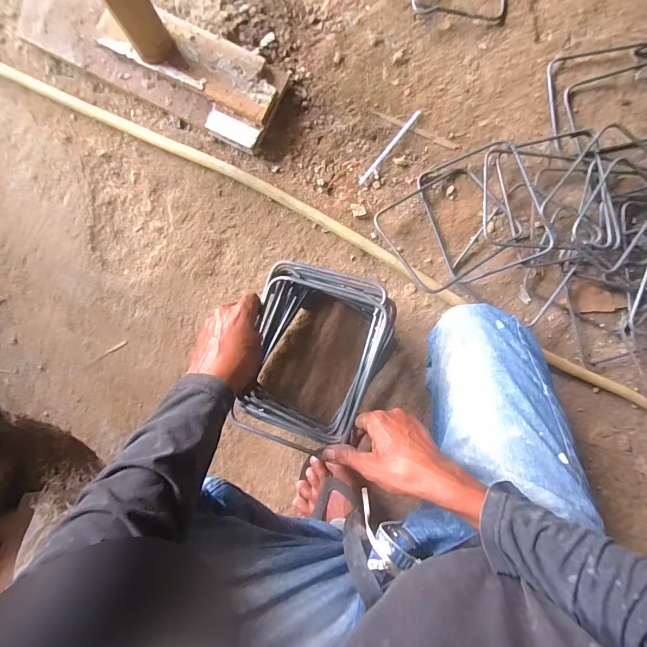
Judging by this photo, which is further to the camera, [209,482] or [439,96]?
[439,96]

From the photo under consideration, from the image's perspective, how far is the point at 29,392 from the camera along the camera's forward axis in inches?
25.84

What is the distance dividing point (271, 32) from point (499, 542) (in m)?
0.835

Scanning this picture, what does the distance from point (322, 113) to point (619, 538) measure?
96.1 centimetres

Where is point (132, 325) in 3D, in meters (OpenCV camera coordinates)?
(-0.342, 0.004, 0.644)

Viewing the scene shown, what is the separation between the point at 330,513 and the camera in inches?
23.46

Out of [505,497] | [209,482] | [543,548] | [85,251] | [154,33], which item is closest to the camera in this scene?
[543,548]

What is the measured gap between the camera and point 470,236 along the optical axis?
65.4cm

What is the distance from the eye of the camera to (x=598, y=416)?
665 millimetres

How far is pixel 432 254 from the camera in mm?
654

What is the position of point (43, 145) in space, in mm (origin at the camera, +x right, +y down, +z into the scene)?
(-490, -312, 627)

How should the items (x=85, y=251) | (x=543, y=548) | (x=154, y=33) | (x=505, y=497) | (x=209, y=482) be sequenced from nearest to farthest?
(x=543, y=548) → (x=505, y=497) → (x=209, y=482) → (x=154, y=33) → (x=85, y=251)

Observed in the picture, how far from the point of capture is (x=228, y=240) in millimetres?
638

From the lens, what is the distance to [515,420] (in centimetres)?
44.8

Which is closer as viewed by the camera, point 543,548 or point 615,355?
point 543,548

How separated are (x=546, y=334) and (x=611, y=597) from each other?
46.8cm

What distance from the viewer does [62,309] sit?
64.5 cm

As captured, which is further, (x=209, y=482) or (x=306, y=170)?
(x=306, y=170)

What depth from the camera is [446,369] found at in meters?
0.547

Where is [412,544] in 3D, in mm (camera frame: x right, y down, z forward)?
(98, 242, 392)

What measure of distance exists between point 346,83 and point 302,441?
0.652 meters

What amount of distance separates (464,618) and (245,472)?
17.89 inches

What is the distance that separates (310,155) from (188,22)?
0.292 m
